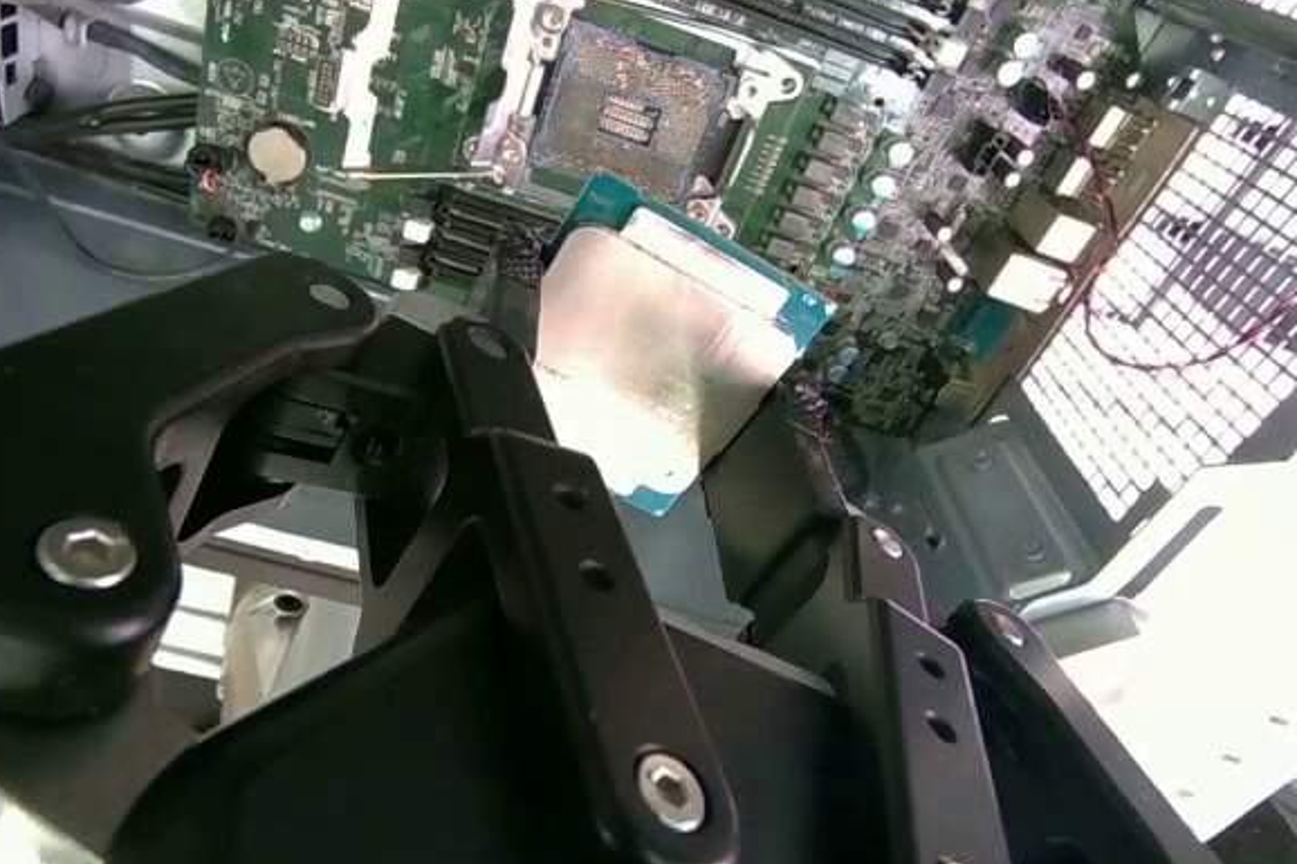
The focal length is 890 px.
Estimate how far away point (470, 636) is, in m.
0.077
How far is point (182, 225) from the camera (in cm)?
33.4
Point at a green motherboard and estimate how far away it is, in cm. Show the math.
Position in the image: (806, 61)
Endpoints: (196, 157), (1060, 157)
Apparent span = 1060 − 196 = 864 px
True span ≈ 30.2 cm
Depth = focal length × true span ÷ apparent span = 890 × 30.2 ÷ 864 = 31.1 cm
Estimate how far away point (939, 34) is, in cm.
28.3
